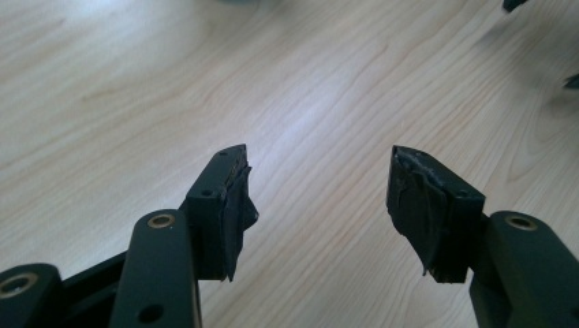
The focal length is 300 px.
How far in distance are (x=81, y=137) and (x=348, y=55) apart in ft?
0.594

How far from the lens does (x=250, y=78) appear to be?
0.646 ft

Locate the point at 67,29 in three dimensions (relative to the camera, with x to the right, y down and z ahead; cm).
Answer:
(-14.3, -8.7, 18.9)

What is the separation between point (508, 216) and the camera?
0.072 m

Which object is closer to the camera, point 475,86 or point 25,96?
point 25,96

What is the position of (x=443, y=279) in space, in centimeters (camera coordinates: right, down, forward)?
(4.1, 3.1, 7.9)

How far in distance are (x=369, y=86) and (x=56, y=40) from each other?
206mm

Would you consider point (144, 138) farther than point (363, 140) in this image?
No

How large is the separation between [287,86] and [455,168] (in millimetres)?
125

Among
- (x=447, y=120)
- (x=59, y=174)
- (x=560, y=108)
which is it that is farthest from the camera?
(x=560, y=108)

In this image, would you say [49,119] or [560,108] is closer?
[49,119]

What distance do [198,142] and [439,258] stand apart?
14.1 cm

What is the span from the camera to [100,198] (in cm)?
15.8

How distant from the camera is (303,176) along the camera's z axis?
0.179m

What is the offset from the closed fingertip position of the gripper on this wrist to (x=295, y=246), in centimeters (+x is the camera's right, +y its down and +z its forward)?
(-0.6, 3.8, 5.2)

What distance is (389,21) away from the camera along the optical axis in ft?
0.768

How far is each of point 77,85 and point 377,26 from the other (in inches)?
8.36

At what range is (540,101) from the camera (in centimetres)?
23.0

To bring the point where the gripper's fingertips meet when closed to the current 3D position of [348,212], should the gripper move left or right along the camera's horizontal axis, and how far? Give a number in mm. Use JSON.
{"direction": "right", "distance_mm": 26}

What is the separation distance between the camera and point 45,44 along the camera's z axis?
184 millimetres

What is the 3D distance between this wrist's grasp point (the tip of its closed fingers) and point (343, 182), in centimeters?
7.3

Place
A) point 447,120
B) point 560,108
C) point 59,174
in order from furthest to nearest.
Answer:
point 560,108 → point 447,120 → point 59,174

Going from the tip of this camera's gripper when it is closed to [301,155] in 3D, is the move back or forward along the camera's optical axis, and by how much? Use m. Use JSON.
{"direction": "forward", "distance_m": 0.070}

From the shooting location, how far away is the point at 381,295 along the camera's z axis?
0.536 feet

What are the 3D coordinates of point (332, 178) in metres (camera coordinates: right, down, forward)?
(0.026, 0.009, 0.182)

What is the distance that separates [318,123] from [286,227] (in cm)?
7.0

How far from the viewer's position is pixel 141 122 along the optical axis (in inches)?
6.91
